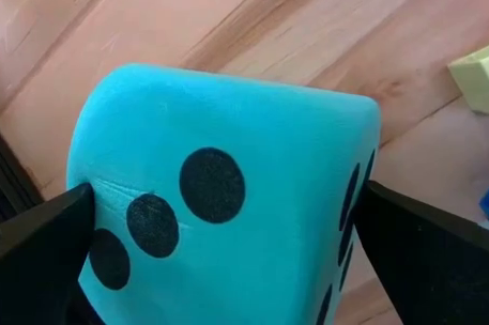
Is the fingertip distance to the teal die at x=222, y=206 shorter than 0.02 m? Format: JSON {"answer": false}
